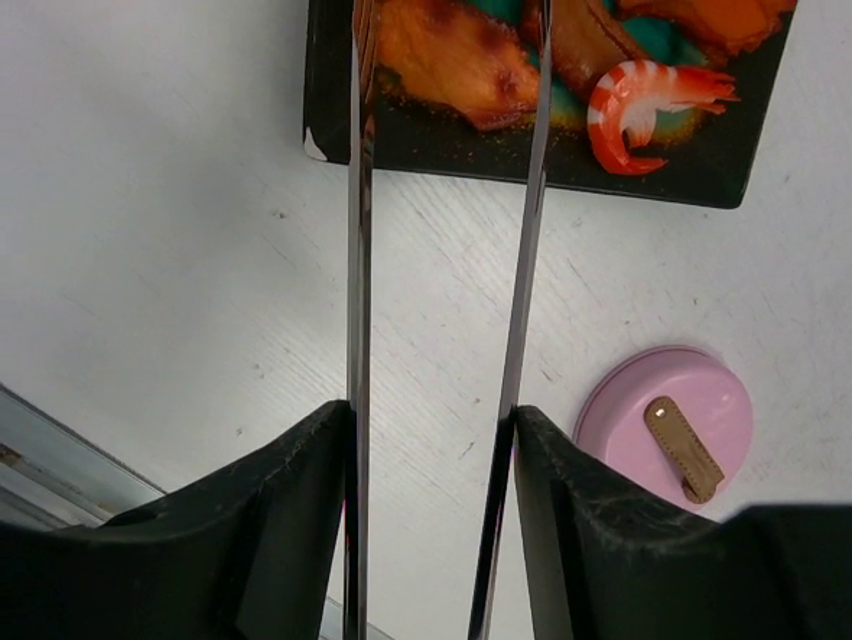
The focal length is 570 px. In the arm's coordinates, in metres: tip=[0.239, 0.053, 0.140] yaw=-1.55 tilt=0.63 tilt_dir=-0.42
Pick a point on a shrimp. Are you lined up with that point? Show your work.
Shrimp: at (637, 90)
Going straight down, the gripper lands at: (359, 304)
Offset right in the image ≈ 0.112 m
Offset up in the image ≈ 0.092 m
Image right, in the arm's axes = (cos(yaw), sin(yaw)) = (cos(-1.55), sin(-1.55)) = (0.021, -1.000)
Image up, in the arm's axes = (-sin(yaw), cos(yaw)) = (1.000, 0.021)
Move = offset right × image right + offset up × image up = 0.112 × (0.021, -1.000) + 0.092 × (1.000, 0.021) = (0.094, -0.110) m
Goal = tip + move = (0.239, 0.053) + (0.094, -0.110) = (0.333, -0.057) m
Length of the move = √(0.094² + (-0.110)²) = 0.145 m
Lined up (within 0.02 m)? 0.145 ≥ 0.02, so no
